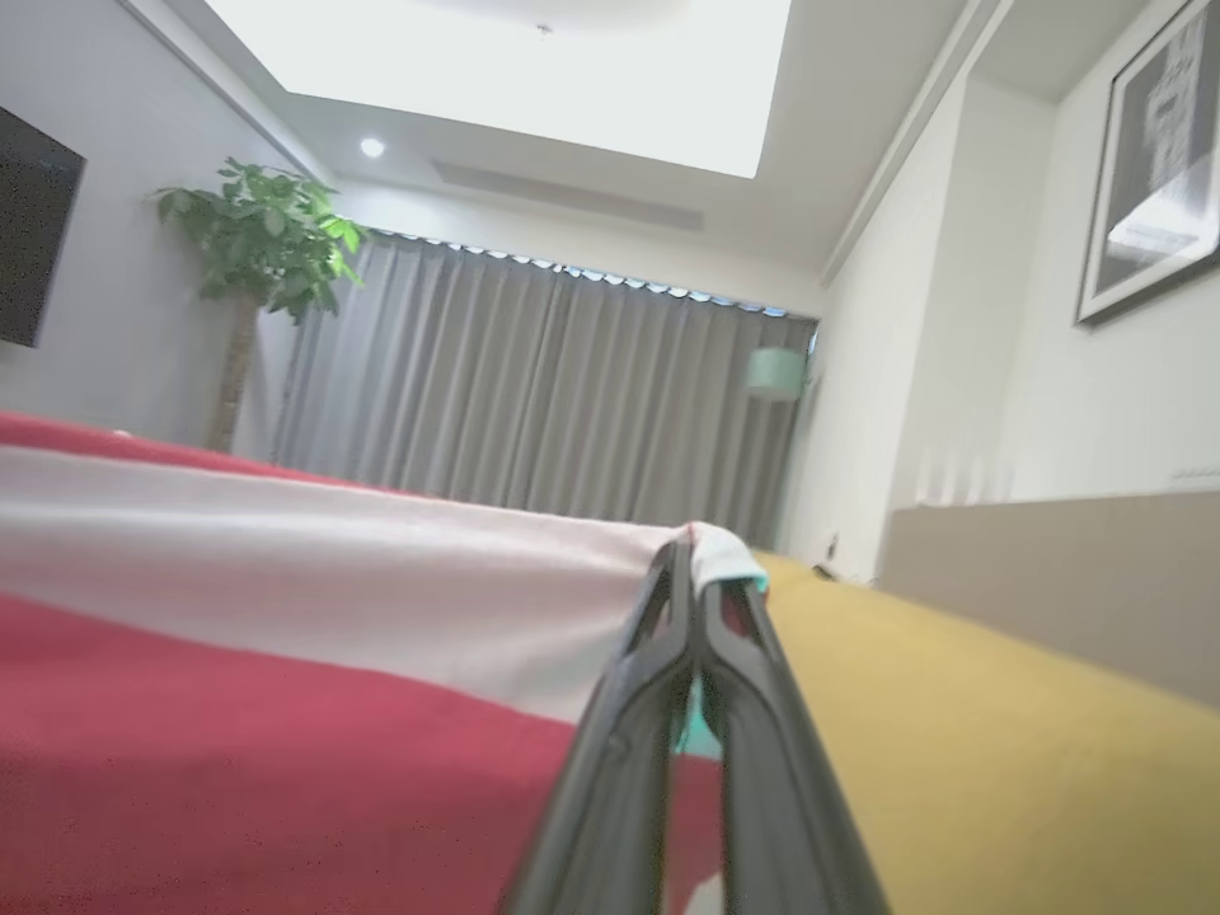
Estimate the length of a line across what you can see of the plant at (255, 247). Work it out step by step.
Real size ≈ 57.6 cm
Opposite edges: (243, 292), (277, 169)
Apparent size = √((277 - 243)² + (292 - 169)²) = 128 px
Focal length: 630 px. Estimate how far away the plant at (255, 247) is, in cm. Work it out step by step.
Depth = focal length · real size / apparent size = 630 · 57.6 / 128 = 283.5 cm
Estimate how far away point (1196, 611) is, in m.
0.644
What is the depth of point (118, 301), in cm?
243.8
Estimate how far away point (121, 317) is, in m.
2.470
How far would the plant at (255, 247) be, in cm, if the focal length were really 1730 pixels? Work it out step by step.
Depth = focal length · real size / apparent size = 1730 · 57.6 / 128 = 778.5 cm
